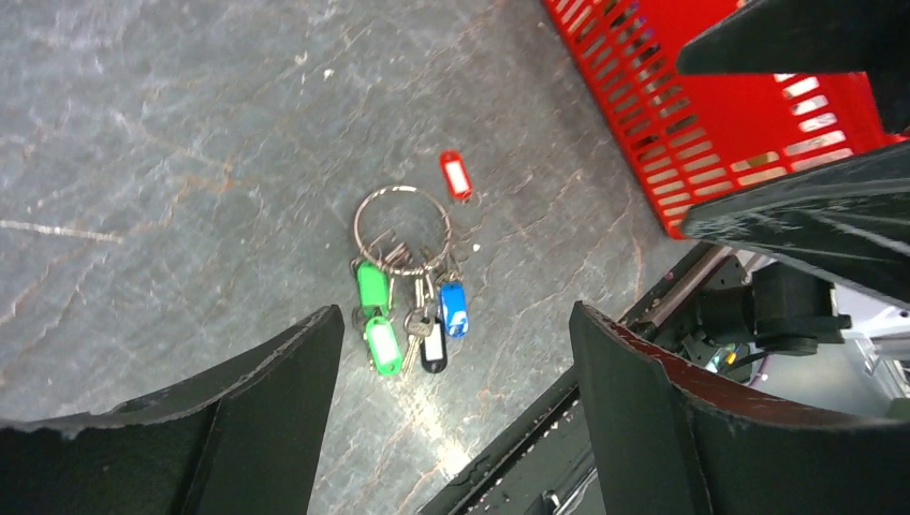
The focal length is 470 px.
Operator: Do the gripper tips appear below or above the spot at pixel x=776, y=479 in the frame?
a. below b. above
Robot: b. above
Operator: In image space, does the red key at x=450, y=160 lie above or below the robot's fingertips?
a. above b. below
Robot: a. above
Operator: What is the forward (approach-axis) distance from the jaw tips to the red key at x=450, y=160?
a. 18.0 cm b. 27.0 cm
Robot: b. 27.0 cm
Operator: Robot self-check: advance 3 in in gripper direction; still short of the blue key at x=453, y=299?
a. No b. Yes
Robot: b. Yes
